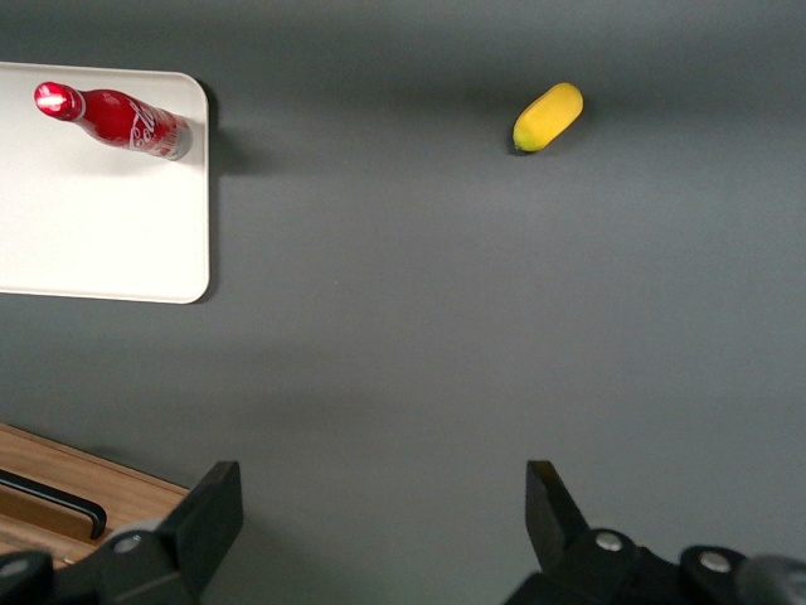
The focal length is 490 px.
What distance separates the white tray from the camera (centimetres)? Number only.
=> 58.2
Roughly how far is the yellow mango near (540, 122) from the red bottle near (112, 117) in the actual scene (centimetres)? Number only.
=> 41.8
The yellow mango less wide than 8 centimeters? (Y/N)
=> Y
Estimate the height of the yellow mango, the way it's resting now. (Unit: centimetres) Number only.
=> 4.8
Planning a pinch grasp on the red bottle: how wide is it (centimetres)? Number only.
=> 4.8
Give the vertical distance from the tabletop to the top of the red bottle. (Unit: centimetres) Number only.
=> 17.9
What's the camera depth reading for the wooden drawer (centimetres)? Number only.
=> 58.9
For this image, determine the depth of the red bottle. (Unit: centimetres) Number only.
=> 43.7
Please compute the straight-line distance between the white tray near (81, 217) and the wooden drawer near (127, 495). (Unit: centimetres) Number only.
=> 34.4
